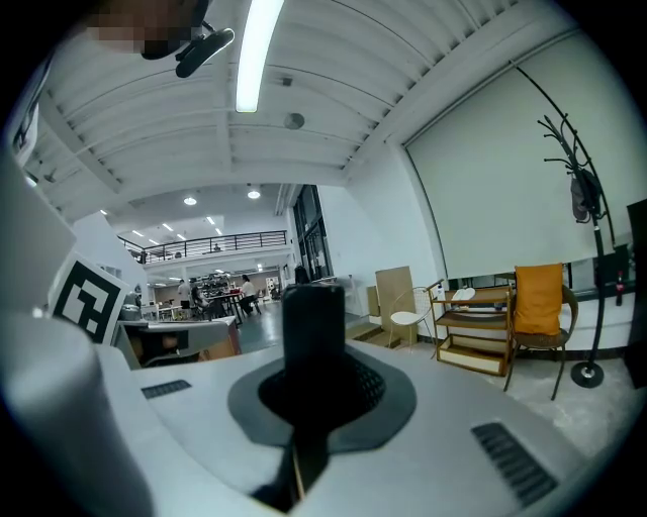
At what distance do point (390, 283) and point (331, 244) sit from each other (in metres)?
1.879

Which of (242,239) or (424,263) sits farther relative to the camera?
(242,239)

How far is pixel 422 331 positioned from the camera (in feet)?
5.315

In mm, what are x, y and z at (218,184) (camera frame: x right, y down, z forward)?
(-1578, -1142, 1860)

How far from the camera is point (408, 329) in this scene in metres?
1.713

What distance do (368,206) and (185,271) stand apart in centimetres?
697.4

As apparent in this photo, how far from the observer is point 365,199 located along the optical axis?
2.335m

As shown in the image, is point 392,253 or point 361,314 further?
point 361,314

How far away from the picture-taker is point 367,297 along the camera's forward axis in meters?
2.473

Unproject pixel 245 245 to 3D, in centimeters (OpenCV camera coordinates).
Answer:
(-302.9, -57.3, 538.4)

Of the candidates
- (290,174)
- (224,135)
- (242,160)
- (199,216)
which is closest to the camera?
(224,135)

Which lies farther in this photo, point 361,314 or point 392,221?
point 361,314

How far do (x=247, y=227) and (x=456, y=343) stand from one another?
658.6 cm

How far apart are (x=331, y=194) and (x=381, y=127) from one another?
1.826 m

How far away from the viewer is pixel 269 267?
5604 mm

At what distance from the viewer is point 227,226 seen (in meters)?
5.249

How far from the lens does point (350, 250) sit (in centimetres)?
290.0

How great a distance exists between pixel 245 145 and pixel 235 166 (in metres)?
0.338

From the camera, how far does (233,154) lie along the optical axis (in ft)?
5.527

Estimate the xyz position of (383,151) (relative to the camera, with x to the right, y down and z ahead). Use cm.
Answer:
(82.5, -154.3, 181.1)

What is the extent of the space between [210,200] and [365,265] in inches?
255.46

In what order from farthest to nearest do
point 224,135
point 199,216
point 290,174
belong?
point 199,216 → point 290,174 → point 224,135

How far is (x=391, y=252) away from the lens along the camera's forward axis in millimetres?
2001
